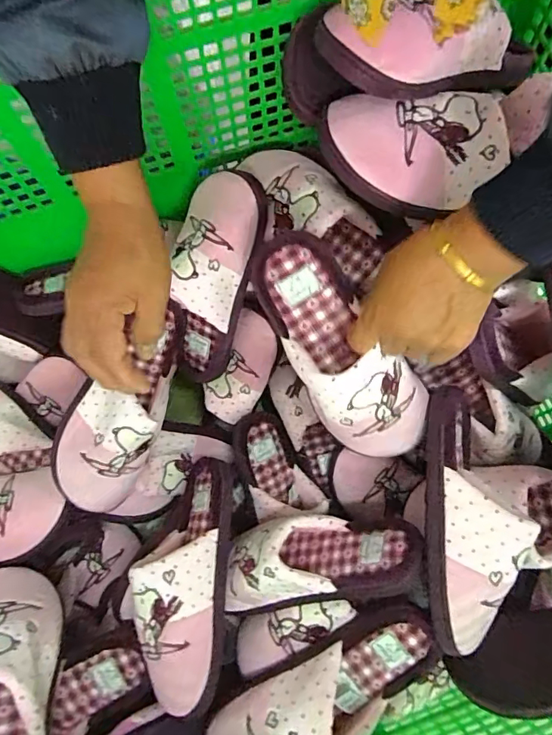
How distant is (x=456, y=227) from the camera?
0.320 metres

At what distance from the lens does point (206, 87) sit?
1.503 ft

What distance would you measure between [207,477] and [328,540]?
0.489 ft

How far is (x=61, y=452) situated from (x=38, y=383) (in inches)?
6.18

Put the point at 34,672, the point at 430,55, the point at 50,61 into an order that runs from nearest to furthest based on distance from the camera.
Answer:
the point at 50,61 < the point at 430,55 < the point at 34,672

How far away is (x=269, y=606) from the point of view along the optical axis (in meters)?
0.491

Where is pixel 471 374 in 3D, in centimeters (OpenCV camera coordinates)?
(21.3, 0.8, 51.7)

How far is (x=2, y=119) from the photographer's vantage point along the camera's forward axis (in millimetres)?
422

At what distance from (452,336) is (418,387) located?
110 millimetres

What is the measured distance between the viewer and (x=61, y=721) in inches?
18.97

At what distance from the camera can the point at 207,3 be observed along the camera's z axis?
391 mm

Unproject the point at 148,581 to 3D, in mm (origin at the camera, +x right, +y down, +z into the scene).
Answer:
(-124, 209, 464)

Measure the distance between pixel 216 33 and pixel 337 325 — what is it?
27.7 centimetres

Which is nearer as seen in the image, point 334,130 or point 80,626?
point 334,130

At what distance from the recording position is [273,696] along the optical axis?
0.437 m

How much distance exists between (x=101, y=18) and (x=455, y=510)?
44.9cm

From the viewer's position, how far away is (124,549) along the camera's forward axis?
2.137 ft

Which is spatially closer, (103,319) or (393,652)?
(103,319)

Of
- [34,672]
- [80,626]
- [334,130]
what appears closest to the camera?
[334,130]

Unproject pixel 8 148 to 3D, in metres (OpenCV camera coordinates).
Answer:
(-0.253, -0.207, 0.449)

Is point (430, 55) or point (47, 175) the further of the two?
point (47, 175)

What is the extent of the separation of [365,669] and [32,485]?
39.9 centimetres

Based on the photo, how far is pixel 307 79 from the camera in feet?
1.301
